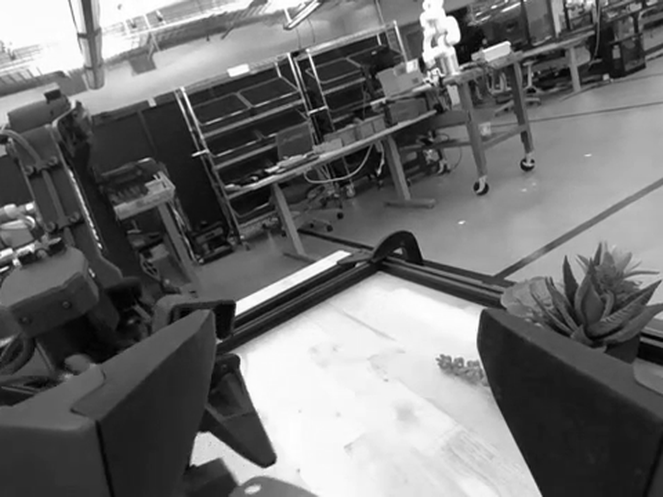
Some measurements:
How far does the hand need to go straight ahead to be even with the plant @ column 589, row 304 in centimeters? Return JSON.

{"estimate_cm": 19.4}

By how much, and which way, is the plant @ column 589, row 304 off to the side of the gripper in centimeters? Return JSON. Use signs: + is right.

{"right_cm": 19.9}

